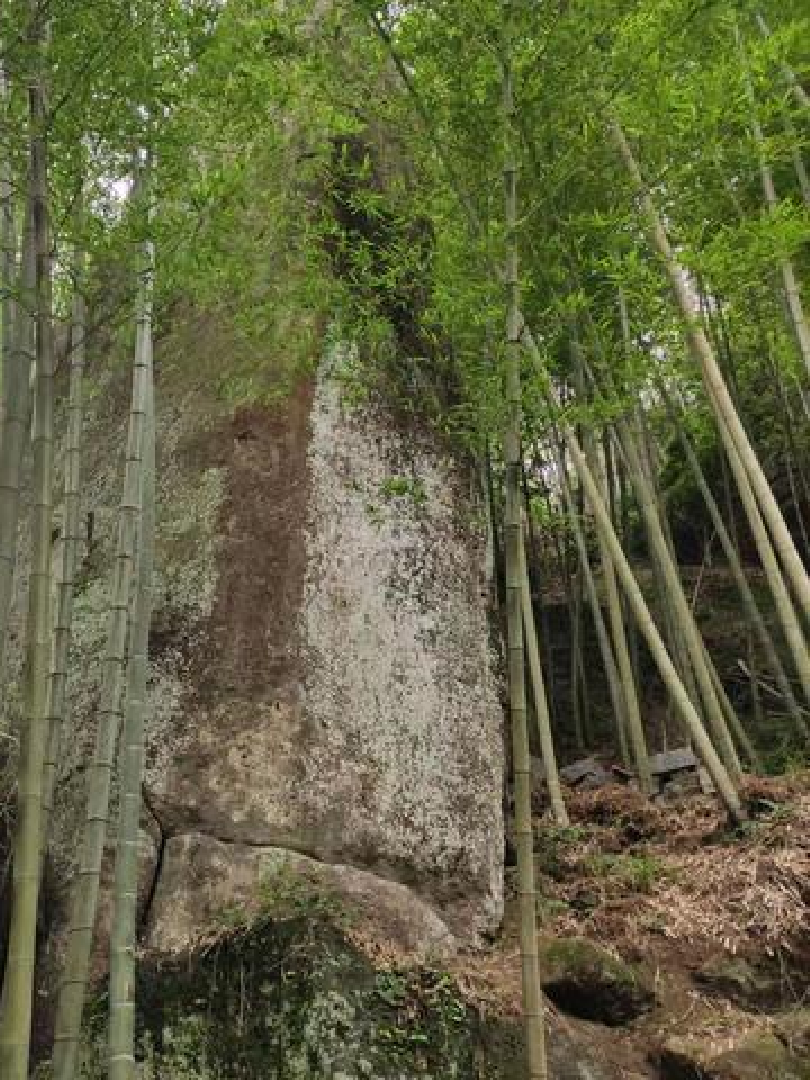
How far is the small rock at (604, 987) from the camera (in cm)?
319.1
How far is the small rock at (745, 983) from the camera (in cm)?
324.4
